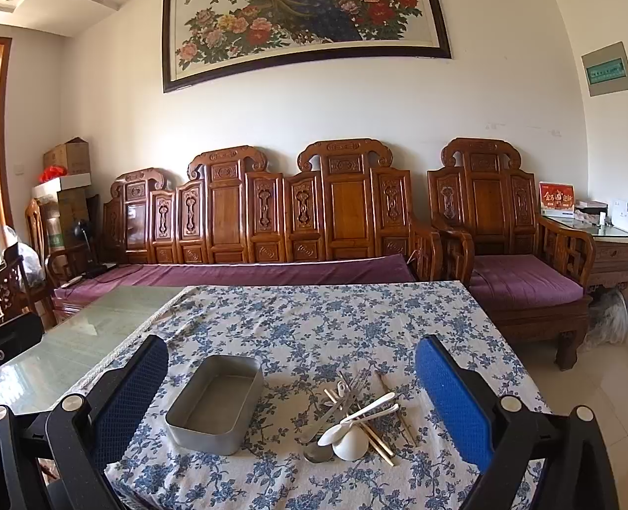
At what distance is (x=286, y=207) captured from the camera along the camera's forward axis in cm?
168.2

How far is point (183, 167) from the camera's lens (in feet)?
5.884

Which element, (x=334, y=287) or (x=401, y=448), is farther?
(x=334, y=287)

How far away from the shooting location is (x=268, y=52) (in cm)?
150.8

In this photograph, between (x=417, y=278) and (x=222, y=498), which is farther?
(x=417, y=278)

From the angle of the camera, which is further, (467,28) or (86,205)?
(86,205)

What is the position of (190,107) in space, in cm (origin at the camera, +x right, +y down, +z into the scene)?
(-77.5, -95.1, 167.6)

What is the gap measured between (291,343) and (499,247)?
1384 millimetres

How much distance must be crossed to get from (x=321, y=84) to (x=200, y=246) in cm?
120.4

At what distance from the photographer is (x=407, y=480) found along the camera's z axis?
12.84 inches

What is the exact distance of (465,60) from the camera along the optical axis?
1371 mm

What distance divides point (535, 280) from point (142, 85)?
259.8 cm

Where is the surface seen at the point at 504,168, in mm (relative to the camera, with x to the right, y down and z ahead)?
(1111, -491, 1466)

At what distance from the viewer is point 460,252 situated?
115.2 centimetres

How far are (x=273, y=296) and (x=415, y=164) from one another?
1139mm

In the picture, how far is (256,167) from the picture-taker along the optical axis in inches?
66.74

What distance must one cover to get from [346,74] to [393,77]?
273mm

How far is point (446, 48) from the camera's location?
135.6cm

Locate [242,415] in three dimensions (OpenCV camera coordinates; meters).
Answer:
(-0.110, 0.254, 0.426)

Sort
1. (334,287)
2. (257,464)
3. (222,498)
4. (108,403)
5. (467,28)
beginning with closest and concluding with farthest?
(108,403), (222,498), (257,464), (334,287), (467,28)

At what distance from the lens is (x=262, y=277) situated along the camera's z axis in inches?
57.40

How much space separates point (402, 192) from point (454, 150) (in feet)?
1.303

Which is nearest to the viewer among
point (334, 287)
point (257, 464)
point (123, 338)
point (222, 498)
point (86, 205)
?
point (222, 498)
